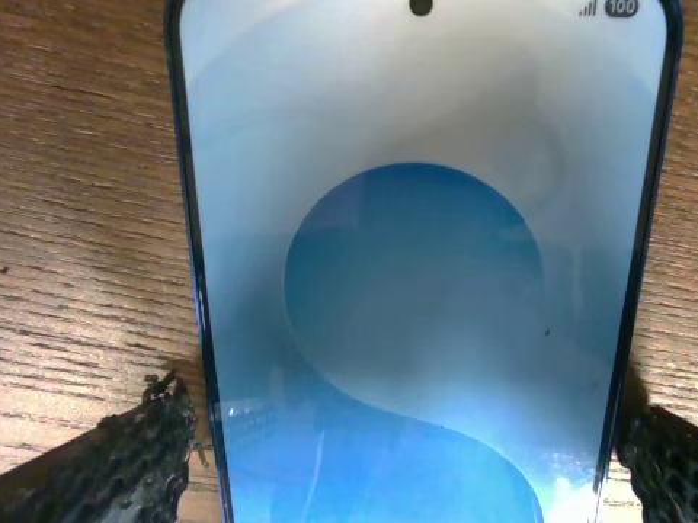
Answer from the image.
**Question:** What move in the plane at right angles to the fingers makes the tool tip face the phone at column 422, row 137 head-on, in cm? A rough figure will do.
**Answer:** 0 cm right, then 6 cm up

**Question:** What's the depth of the phone in this frame, in cm? A rough figure will do.
**Answer:** 8 cm

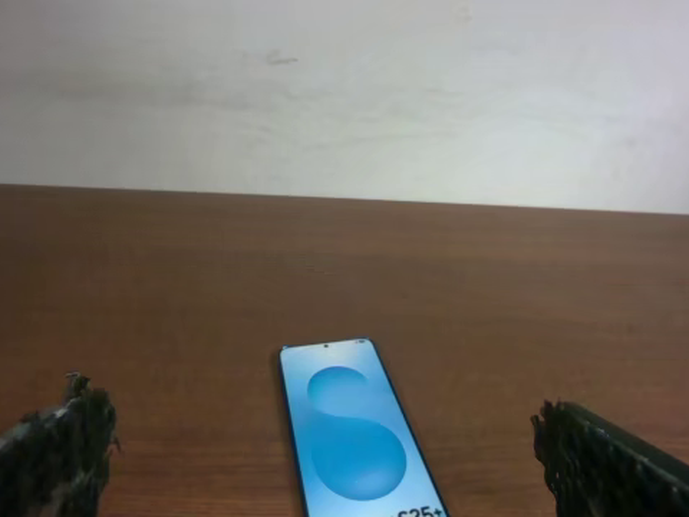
**Question:** What move in the plane at right angles to the fingers makes the tool tip face the phone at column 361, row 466 head-on, in cm? A rough figure will do.
**Answer:** 1 cm right, then 16 cm down

**Question:** What's the depth of the phone in this frame, in cm? A rough figure will do.
**Answer:** 27 cm

